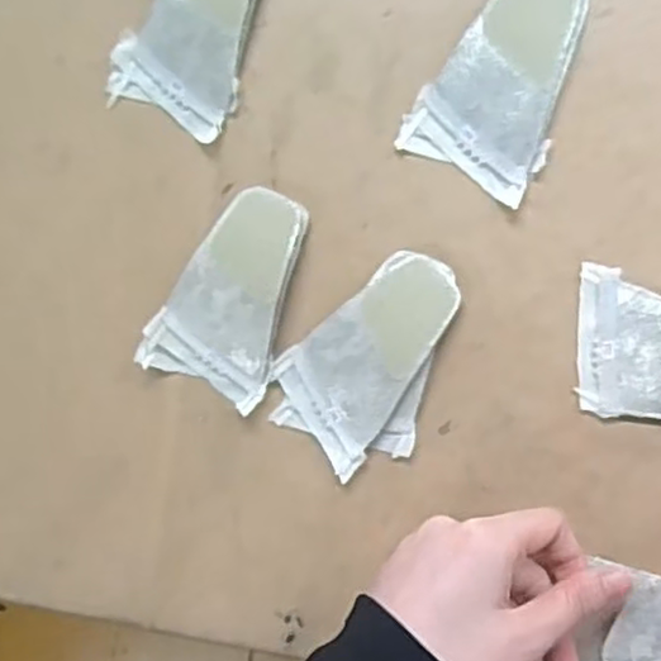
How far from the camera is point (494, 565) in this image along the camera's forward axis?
12.70 inches

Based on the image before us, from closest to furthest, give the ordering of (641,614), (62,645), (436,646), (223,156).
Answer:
(436,646) → (641,614) → (223,156) → (62,645)

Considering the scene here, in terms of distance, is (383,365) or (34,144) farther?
(34,144)

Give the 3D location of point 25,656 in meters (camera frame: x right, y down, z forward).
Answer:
(-0.411, 0.442, 1.147)

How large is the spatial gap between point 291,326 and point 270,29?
0.452 feet

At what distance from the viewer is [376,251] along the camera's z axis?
0.395 metres

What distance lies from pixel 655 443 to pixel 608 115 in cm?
14.5

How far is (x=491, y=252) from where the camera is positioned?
382 mm

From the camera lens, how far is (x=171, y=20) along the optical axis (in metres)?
0.417

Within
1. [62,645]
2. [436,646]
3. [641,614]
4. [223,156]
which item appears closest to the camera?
[436,646]

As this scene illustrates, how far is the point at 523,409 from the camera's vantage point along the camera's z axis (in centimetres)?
37.3

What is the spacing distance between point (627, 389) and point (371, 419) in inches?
4.43

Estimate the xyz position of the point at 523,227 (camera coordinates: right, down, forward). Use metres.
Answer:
(0.086, -0.045, 0.380)

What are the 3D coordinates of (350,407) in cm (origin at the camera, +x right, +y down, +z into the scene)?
(0.9, 3.5, 38.3)

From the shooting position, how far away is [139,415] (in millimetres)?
415

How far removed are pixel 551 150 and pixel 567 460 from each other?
13.7 centimetres

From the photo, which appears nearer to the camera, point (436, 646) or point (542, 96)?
point (436, 646)

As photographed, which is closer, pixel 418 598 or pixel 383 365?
pixel 418 598

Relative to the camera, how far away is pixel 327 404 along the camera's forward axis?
387 mm

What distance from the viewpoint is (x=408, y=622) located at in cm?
31.3

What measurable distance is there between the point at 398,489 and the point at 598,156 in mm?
171

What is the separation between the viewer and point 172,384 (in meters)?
0.411

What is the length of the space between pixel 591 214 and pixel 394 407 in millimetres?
121
